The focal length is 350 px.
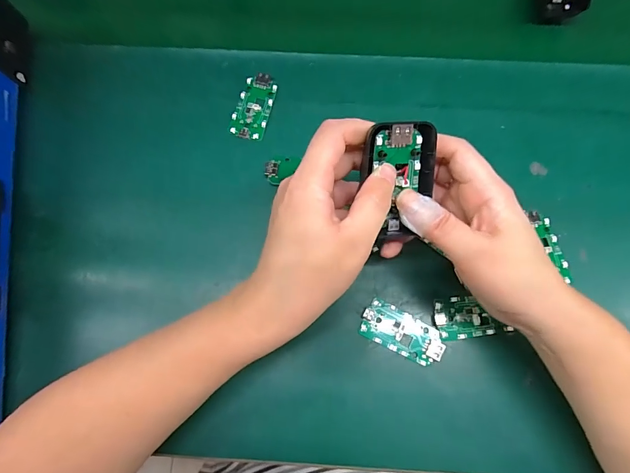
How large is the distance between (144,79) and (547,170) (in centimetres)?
37.6

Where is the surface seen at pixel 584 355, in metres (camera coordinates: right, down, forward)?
(0.153, 0.068, 0.201)

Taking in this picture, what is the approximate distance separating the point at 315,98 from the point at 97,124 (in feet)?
0.652

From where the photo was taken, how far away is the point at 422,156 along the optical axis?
21.4 centimetres

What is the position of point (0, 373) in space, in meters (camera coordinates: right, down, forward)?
(-0.233, 0.102, 0.263)

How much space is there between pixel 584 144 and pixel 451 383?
239 mm

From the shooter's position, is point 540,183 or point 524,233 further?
point 540,183

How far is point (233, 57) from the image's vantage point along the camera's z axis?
0.332 metres

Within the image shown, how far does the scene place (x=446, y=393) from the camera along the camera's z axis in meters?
0.265

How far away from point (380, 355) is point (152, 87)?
0.314 meters

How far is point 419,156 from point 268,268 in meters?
0.112

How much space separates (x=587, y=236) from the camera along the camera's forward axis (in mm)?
292

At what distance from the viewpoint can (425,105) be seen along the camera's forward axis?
31.0cm

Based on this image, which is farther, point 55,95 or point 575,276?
point 55,95

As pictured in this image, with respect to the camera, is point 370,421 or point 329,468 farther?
point 329,468

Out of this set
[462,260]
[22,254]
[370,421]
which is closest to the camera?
[462,260]

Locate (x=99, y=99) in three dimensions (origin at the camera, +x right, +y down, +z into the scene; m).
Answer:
(-0.202, -0.129, 0.332)

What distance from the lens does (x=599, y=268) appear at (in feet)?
0.936

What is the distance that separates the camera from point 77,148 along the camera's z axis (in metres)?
0.311

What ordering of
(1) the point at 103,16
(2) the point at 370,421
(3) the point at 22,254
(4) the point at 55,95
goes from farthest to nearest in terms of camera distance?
1. (1) the point at 103,16
2. (4) the point at 55,95
3. (3) the point at 22,254
4. (2) the point at 370,421

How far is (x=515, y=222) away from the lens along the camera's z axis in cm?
19.9

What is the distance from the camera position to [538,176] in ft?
1.003

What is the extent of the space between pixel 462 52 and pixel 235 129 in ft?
1.194
